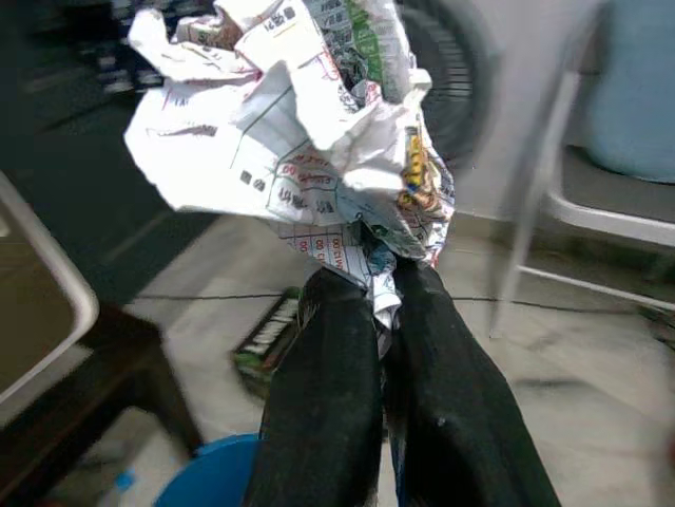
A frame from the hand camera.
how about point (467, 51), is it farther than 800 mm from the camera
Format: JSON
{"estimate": false}

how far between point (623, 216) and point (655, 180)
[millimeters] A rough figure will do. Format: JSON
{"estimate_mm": 168}

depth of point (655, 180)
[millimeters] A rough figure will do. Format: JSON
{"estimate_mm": 879}

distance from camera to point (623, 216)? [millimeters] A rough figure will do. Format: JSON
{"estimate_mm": 796}

